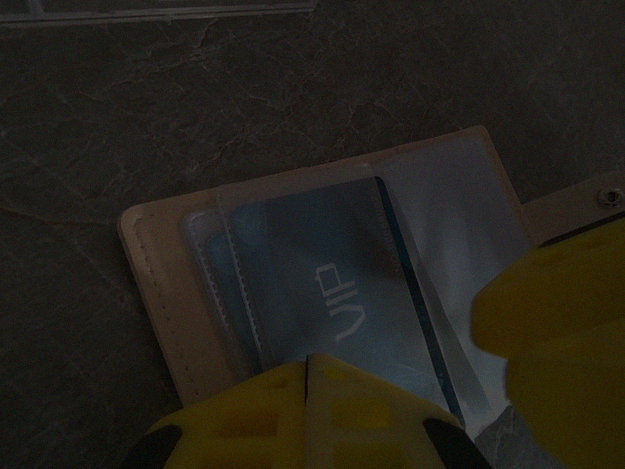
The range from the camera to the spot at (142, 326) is 9.2 cm.
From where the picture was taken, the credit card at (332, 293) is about 10.9 cm away.
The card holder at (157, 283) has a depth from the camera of 9.2 cm.
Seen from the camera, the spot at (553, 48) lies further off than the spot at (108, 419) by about 17.7 cm.
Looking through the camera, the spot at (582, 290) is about 10.1 cm away.
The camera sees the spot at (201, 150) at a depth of 11.3 cm.
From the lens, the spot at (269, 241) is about 10.4 cm away.
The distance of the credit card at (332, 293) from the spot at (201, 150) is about 5.6 cm.
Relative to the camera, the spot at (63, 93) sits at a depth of 9.8 cm.
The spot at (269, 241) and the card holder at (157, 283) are 3.0 cm apart.
